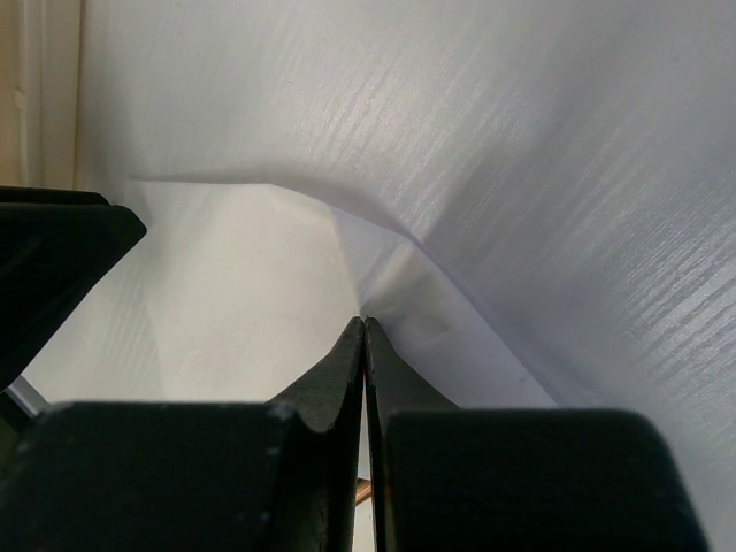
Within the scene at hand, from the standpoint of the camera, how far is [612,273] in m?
0.12

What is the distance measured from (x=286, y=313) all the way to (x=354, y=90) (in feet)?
0.27

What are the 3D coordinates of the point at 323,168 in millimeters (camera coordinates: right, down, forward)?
(-14, -34, 142)

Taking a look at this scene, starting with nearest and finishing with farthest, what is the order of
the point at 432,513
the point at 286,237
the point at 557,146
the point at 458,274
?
the point at 432,513 < the point at 557,146 < the point at 458,274 < the point at 286,237

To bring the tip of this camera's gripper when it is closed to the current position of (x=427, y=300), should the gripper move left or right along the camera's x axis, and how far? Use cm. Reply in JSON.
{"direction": "right", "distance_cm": 2.1}

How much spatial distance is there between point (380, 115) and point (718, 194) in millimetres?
86

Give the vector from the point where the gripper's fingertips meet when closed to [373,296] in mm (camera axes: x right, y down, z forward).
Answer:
(4, -11, -1)

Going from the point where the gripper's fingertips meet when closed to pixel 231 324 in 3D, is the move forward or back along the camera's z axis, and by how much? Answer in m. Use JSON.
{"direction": "forward", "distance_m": 0.032}

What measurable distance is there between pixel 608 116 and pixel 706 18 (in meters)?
0.03

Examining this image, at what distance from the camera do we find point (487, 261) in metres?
0.13

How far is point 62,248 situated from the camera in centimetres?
15.0

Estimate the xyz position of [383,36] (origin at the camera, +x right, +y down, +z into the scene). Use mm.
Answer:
(4, -65, 122)

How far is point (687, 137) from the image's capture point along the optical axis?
101 millimetres

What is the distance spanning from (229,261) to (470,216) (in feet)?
0.31

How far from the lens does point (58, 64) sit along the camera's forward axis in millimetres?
167

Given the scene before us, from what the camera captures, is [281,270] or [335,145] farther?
[281,270]

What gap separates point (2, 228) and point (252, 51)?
0.09 meters

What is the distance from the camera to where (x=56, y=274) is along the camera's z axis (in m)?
0.15

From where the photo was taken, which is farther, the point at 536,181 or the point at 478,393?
the point at 478,393

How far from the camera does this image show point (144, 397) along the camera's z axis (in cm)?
22.5

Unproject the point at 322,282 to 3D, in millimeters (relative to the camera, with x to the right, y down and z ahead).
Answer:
(-16, 2, 155)

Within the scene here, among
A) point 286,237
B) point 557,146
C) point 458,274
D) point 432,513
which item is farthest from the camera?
point 286,237

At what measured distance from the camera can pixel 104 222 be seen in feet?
0.52

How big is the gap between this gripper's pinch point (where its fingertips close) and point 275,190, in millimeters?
55

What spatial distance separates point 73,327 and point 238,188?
0.472ft

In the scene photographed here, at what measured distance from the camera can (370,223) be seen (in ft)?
0.46
